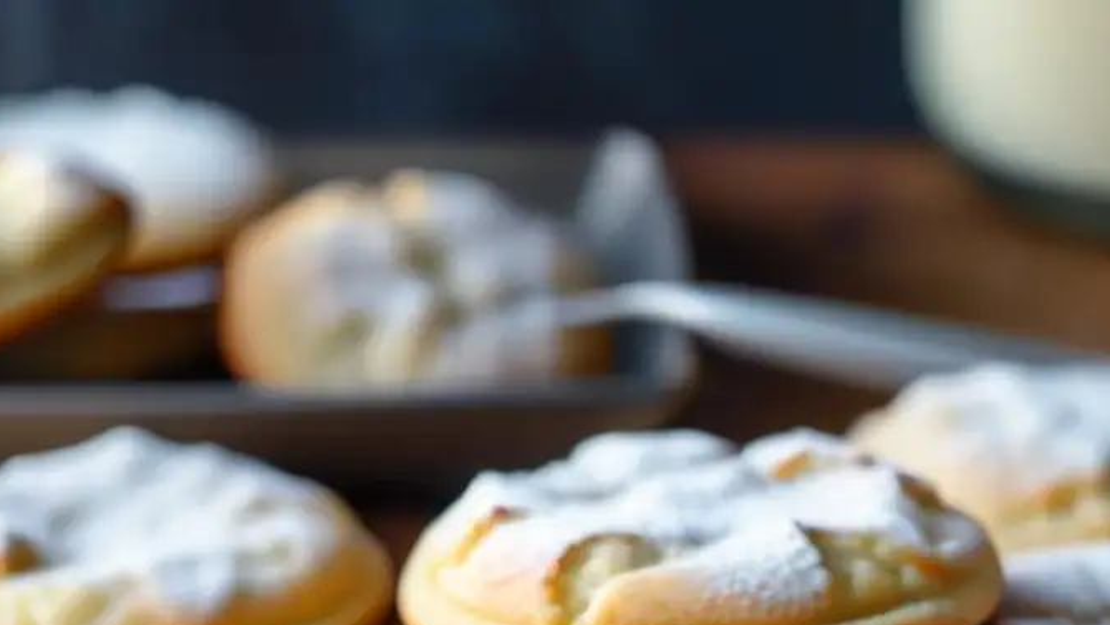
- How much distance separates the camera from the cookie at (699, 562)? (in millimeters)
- It's 430 millimeters away.
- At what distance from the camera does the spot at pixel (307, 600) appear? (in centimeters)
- Roughly 47.7 centimeters from the viewpoint.
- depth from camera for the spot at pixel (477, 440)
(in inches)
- Maybe 20.3 inches.
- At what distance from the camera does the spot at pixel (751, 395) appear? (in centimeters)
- Estimated at 58.1 centimeters.
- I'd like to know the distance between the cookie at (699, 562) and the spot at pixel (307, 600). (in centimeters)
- 7.1 centimeters
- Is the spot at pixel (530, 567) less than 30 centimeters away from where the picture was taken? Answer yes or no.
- No
